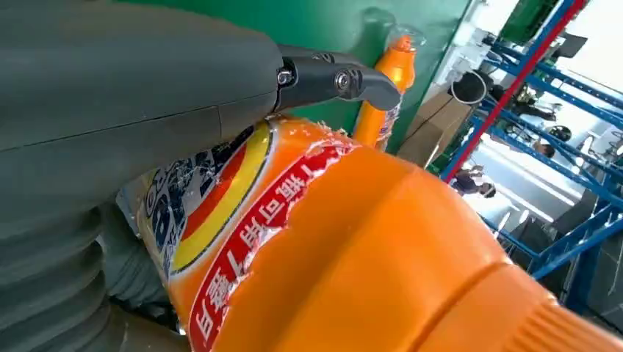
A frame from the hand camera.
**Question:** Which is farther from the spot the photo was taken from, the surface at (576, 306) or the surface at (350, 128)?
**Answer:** The surface at (576, 306).

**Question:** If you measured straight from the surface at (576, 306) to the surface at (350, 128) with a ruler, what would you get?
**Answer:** Roughly 14.8 ft.

